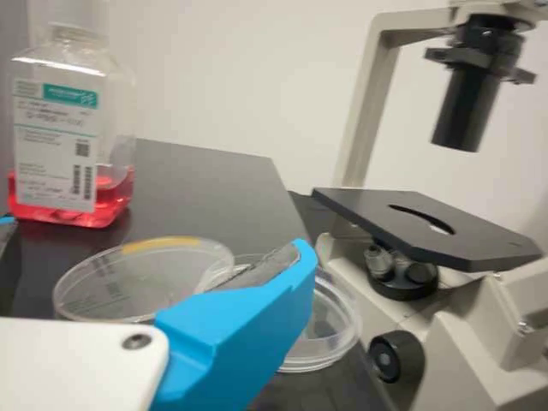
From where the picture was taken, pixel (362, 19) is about 101.6 cm away.
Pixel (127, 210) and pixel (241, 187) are 17.0 cm apart.
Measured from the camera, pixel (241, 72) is 104.3 cm away.
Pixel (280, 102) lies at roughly 107.3 cm from the camera.
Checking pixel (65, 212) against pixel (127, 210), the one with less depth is pixel (65, 212).
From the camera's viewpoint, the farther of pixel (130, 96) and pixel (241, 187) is pixel (241, 187).
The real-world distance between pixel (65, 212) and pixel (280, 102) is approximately 86.0 cm.
